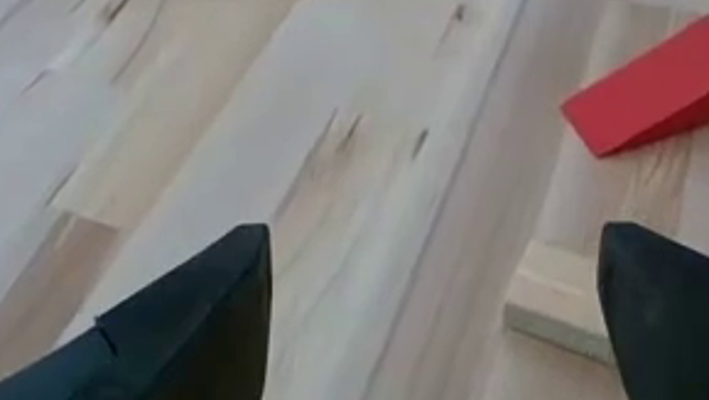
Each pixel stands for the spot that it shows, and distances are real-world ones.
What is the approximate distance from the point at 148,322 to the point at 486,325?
18.3 centimetres

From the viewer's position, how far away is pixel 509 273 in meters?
0.258

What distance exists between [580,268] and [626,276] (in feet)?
0.479

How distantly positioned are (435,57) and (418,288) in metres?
0.110

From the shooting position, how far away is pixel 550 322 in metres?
0.233

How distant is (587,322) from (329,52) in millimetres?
161

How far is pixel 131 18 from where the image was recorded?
359mm

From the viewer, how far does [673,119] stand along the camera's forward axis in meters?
0.280

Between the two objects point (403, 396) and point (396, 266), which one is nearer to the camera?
point (403, 396)

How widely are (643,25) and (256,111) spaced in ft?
0.540

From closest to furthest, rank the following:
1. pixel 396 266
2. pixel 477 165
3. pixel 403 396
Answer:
pixel 403 396
pixel 396 266
pixel 477 165

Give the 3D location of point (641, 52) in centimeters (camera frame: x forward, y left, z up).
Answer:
(31.6, -11.6, 6.0)

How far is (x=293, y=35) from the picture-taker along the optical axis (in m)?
0.341

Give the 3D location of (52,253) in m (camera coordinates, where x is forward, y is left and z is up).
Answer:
(0.279, 0.105, -0.018)

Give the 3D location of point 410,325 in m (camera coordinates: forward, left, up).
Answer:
(0.250, -0.017, -0.038)

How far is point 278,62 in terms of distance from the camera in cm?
33.1

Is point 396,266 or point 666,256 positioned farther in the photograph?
point 396,266

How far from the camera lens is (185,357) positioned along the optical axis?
72mm

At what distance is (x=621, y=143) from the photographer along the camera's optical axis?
281mm

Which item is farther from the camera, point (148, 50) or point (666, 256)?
point (148, 50)

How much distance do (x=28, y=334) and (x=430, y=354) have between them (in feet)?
0.420

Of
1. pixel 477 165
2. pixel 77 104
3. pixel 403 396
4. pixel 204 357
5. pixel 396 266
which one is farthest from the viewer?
pixel 77 104

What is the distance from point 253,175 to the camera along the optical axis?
0.293m
